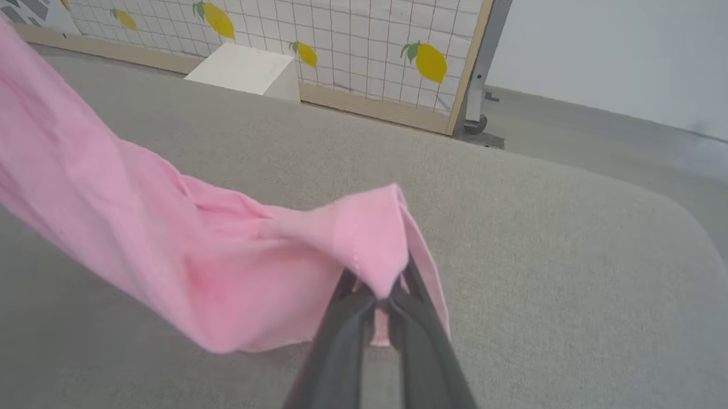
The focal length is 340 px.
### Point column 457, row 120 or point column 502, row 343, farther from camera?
Point column 457, row 120 is deeper.

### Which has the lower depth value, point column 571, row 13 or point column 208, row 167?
It's point column 208, row 167.

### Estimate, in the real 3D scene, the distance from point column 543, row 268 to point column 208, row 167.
Around 35.8 cm, point to point.

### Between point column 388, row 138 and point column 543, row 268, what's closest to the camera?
Point column 543, row 268 is nearer.

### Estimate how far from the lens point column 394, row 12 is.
About 76.9 cm from the camera.

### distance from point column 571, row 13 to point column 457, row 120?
About 34.8 cm apart.

